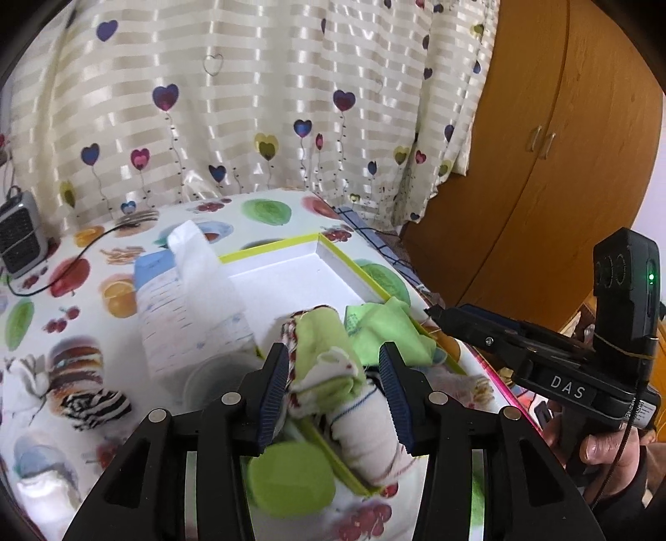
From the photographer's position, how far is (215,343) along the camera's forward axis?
163mm

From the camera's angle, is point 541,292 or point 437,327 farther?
point 541,292

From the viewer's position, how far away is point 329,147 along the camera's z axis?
2.163 ft

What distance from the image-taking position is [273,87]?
44.5 cm

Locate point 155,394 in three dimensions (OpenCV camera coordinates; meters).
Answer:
(-0.158, 0.100, 0.173)

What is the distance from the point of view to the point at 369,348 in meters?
0.215

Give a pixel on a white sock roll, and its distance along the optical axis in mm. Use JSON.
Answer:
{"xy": [366, 433], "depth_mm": 147}

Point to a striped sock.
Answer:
(94, 406)

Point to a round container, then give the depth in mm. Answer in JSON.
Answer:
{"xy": [212, 379], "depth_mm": 148}

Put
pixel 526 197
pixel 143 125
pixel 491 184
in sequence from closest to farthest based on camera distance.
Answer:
pixel 143 125 < pixel 526 197 < pixel 491 184

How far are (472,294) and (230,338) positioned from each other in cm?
97.7

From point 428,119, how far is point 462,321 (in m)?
0.817

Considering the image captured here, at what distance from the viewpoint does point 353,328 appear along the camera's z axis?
10.24 inches

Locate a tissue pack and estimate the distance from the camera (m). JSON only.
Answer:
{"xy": [183, 308], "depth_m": 0.167}

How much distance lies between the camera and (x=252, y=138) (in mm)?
528

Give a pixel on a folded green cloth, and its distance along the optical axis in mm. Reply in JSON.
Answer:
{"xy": [385, 329], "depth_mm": 238}

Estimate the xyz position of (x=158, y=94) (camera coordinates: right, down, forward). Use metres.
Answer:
(-0.366, -0.396, 0.333)

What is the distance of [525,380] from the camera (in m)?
0.089

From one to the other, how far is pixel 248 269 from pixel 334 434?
0.730 ft

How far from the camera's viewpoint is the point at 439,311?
1.089 ft

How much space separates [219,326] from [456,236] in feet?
3.129

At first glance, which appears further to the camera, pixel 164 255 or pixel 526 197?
pixel 526 197

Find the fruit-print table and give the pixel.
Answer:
(96, 266)
